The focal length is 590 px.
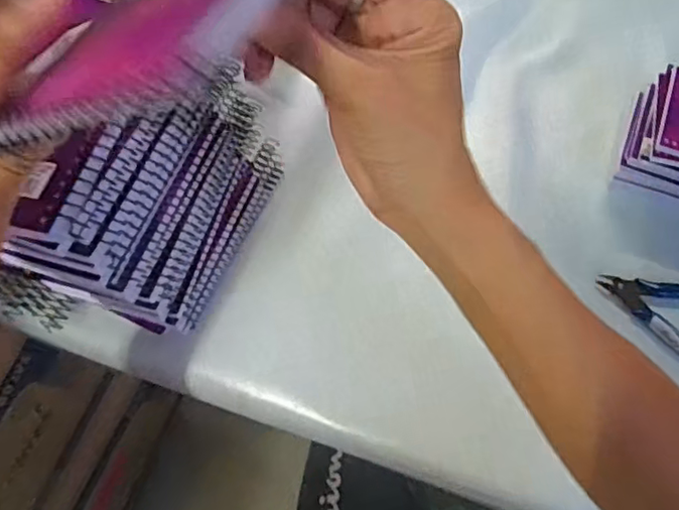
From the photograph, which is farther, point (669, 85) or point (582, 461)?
point (669, 85)

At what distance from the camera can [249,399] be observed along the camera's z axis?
451 mm

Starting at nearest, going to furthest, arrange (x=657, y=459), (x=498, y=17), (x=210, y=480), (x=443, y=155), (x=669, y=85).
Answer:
(x=443, y=155)
(x=657, y=459)
(x=669, y=85)
(x=498, y=17)
(x=210, y=480)

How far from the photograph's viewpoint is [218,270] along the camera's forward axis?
47.0cm

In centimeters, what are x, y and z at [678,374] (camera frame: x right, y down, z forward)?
(26.5, 9.3, 44.1)

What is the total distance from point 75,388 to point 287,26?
67.0 cm

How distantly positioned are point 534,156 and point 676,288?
0.528ft

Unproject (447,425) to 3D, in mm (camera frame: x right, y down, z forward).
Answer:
(84, 127, 450)

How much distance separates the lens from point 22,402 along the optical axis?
2.173 ft

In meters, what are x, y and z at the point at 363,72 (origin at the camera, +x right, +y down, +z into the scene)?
(0.009, -0.067, 0.209)

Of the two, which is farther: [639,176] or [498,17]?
[498,17]

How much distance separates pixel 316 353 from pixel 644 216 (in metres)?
0.308

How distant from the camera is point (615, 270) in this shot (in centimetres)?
46.3

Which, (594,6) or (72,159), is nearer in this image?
(72,159)

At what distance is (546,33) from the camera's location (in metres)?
0.551

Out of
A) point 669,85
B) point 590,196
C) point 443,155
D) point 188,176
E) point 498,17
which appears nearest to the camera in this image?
point 443,155

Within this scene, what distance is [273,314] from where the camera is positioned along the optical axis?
463 millimetres

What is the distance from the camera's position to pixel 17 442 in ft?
2.250

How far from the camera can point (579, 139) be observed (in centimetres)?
50.4

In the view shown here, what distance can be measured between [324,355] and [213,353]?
0.082 metres

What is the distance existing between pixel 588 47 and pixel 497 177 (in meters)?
0.190

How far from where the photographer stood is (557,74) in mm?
538

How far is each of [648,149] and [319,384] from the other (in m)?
0.313
